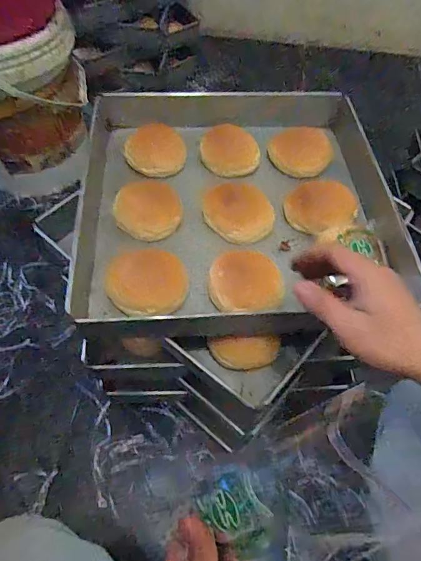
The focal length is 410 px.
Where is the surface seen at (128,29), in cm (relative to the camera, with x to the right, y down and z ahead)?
(-22.4, -68.8, 112.6)

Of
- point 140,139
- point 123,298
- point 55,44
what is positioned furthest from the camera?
point 55,44

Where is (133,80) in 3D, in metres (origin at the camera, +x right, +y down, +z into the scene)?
(-0.223, -0.582, 1.196)

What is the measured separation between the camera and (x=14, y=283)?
90.6 centimetres

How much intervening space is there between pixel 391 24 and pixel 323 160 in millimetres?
1132

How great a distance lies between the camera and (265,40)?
4.898 feet

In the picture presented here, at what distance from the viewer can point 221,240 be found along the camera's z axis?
59.4 centimetres

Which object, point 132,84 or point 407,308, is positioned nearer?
point 407,308

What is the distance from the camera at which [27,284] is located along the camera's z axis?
2.968 feet

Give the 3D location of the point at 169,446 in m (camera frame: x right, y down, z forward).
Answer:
(-0.073, 0.296, 0.731)

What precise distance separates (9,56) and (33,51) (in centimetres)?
5.0

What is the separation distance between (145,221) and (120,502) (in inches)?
18.44

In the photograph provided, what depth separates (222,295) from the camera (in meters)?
0.505

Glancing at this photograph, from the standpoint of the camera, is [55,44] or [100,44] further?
[100,44]

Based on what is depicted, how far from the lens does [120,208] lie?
564 millimetres

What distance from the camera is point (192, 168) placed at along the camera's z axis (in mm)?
660

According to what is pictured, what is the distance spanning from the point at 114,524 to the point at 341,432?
0.430m

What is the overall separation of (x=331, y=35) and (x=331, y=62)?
0.091 m

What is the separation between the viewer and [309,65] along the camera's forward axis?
5.071 ft

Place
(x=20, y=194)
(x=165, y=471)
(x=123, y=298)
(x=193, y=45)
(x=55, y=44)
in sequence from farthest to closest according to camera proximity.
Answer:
1. (x=193, y=45)
2. (x=20, y=194)
3. (x=55, y=44)
4. (x=165, y=471)
5. (x=123, y=298)

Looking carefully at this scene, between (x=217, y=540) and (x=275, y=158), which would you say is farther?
(x=275, y=158)

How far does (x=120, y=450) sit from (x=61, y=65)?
2.524 ft

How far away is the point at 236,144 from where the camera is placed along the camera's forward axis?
2.182 ft
